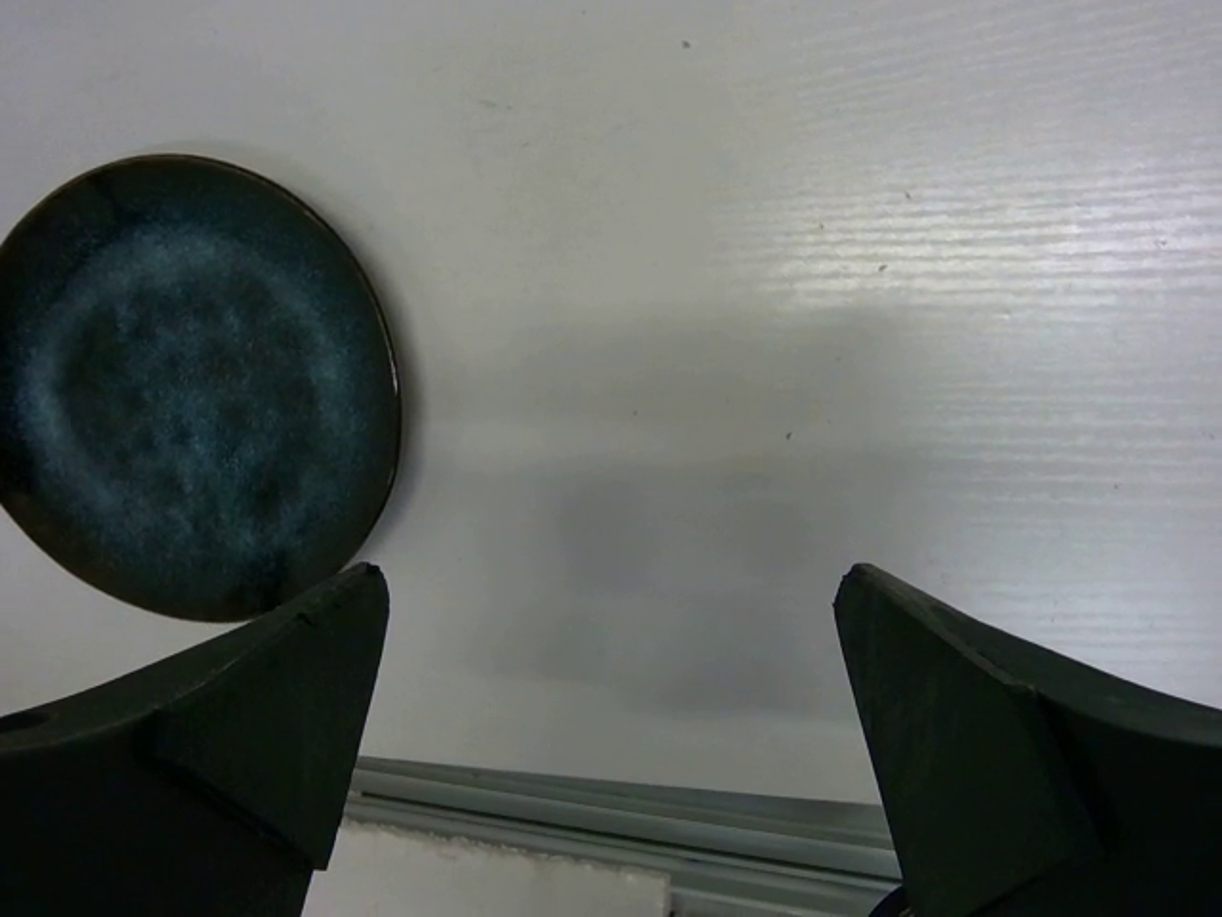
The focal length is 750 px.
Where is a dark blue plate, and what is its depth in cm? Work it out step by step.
Position in the image: (201, 411)
Edge pixels: (200, 159), (200, 619)
Apparent size = 619 - 159 = 460 px
Real size ~ 16.6 cm
Depth = focal length * real size / apparent size = 750 * 16.6 / 460 = 27.1 cm
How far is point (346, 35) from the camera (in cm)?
24.2
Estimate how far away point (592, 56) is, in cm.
22.2
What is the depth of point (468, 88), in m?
0.23
